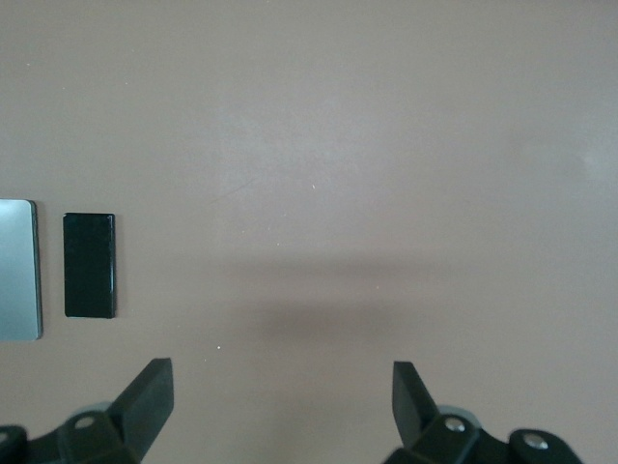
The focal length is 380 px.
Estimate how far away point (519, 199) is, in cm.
55.3
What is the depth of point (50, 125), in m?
0.538
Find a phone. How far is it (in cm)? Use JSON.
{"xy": [89, 232], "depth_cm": 54.7}
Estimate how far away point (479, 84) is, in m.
0.537
